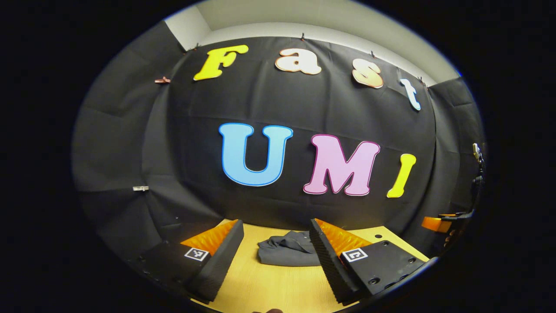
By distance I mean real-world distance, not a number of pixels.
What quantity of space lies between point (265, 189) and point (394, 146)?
0.728 metres

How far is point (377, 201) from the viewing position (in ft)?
1.971

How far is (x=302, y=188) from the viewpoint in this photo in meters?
0.632

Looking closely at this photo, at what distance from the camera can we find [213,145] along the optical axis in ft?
2.062

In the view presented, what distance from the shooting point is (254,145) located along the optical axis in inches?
23.94

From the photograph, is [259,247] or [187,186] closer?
[259,247]

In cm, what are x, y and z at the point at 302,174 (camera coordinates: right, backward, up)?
(11.4, -61.7, -7.4)

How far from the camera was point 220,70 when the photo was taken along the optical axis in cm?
56.6

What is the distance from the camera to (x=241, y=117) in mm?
593

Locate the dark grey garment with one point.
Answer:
(286, 252)

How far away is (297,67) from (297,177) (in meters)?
0.618

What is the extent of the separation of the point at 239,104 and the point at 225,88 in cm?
13.9

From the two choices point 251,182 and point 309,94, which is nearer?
point 309,94

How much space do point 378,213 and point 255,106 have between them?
964 millimetres

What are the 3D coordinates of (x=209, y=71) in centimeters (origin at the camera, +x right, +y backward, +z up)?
(-38.8, -57.2, 57.2)

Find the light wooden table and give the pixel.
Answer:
(269, 287)

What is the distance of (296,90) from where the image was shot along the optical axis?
1.822 feet

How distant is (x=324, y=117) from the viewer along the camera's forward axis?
1.838ft
